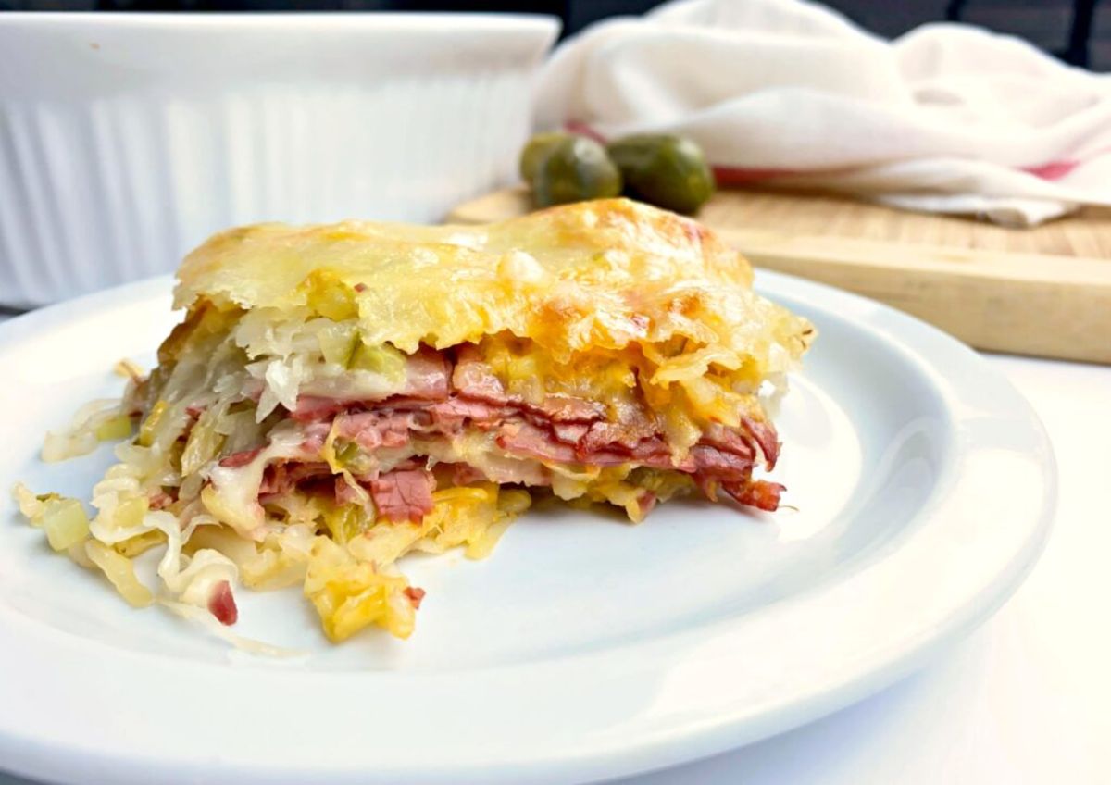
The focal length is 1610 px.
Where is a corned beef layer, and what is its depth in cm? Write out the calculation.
Pixel: (515, 429)
Endpoints: (221, 461), (777, 447)
Apparent size = √((777 - 221)² + (461 - 447)²) = 556 px
Real size ≈ 9.5 cm
Distance from the camera = focal length × real size / apparent size = 1610 × 9.5 / 556 = 27.5 cm
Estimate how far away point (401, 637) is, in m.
0.241
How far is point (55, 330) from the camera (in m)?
0.332
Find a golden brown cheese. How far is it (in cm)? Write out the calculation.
Pixel: (518, 283)
Endpoints: (184, 261), (806, 323)
Apparent size = √((806 - 184)² + (323 - 261)²) = 625 px
Real size ≈ 10.8 cm
Distance from the camera = focal length × real size / apparent size = 1610 × 10.8 / 625 = 27.8 cm
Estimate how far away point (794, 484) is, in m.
0.292
